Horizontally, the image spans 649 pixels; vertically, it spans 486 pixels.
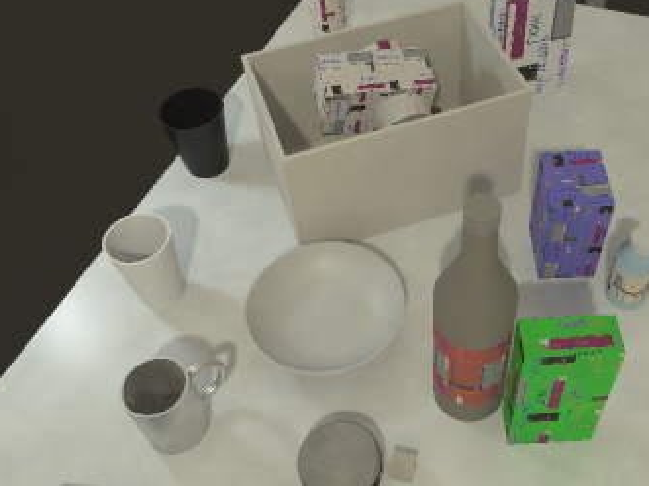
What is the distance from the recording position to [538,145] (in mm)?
1020

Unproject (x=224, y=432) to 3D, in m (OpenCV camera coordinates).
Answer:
(-0.107, 0.204, 0.804)

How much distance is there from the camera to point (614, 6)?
2.426m

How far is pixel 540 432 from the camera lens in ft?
2.390

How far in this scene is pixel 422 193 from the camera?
3.006 feet

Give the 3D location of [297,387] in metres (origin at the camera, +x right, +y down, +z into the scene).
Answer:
(-0.030, 0.161, 0.827)

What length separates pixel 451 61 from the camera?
103.0 cm

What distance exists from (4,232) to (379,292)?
4.984ft

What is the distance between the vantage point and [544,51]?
1019 millimetres

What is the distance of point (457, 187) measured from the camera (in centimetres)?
92.7

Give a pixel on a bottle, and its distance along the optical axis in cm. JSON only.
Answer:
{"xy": [473, 318], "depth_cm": 62.7}

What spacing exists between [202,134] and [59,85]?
66.09 inches

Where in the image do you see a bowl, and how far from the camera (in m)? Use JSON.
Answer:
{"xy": [324, 308], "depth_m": 0.885}

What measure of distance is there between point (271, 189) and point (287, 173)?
200 millimetres

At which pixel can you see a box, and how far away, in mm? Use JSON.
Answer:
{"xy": [536, 24], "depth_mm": 981}

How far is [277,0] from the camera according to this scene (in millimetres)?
2645
